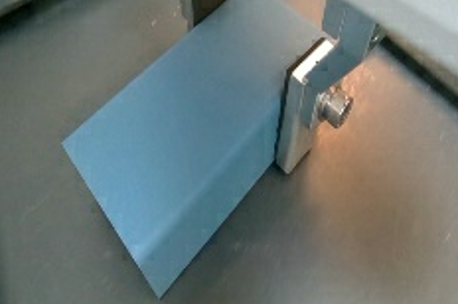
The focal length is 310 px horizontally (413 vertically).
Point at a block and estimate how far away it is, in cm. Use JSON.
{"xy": [166, 160], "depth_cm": 11.4}
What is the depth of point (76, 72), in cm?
17.1
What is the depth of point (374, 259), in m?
0.119
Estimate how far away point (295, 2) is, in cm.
19.0
